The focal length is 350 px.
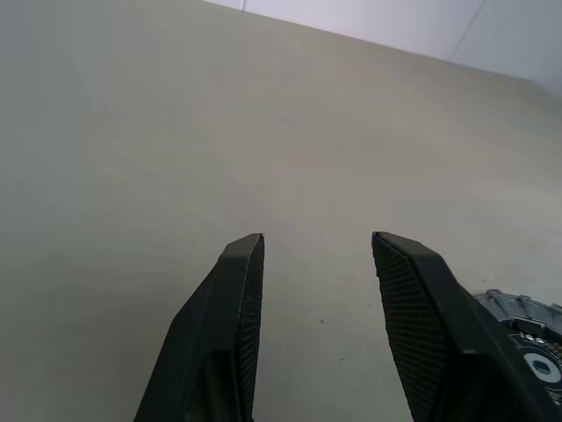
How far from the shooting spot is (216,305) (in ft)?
0.221

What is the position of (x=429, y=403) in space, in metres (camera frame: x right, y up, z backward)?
(0.028, -0.036, -0.065)

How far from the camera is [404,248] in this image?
0.082 m

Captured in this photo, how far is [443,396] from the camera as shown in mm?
62

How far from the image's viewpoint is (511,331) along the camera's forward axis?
16.7 cm

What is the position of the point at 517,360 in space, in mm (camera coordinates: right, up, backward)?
(40, -25, -58)

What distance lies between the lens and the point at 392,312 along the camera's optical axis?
8.5 cm

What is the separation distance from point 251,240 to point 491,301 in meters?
0.150

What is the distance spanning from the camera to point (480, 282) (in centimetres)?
21.0

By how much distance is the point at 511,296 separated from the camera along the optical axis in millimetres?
183

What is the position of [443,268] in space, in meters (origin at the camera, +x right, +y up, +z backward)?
(0.034, -0.012, -0.073)

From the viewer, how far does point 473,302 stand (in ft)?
0.214

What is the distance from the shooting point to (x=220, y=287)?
0.232 feet
